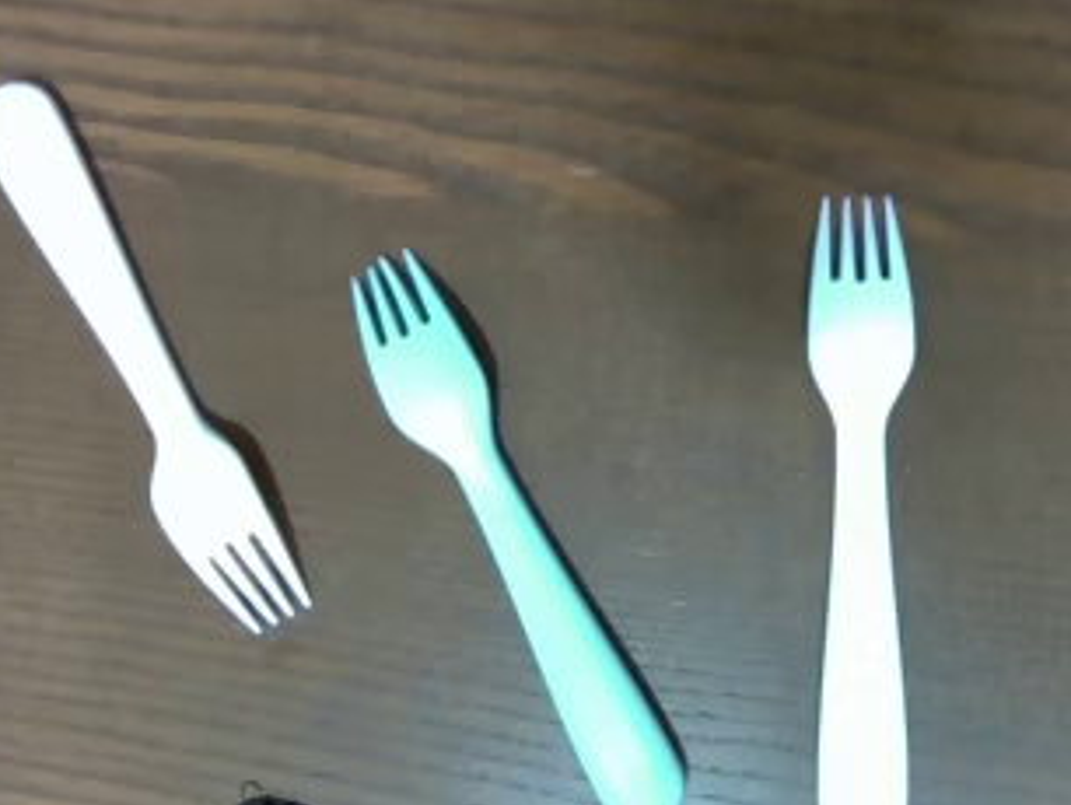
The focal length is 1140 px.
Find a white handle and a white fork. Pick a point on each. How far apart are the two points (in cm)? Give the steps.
White handle: pixel (29, 145), depth ≈ 29.8 cm
White fork: pixel (215, 516), depth ≈ 29.0 cm
Gap across the image ≈ 11.1 cm
Depth gap = 29.8 - 29.0 = 0.8 cm
Straight-line distance = √(gap across the image² + depth gap²) = √(11.1² + 0.8²) = 11.1 cm
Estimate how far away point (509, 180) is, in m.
0.294
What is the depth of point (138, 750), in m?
0.298
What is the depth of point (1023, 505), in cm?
28.5
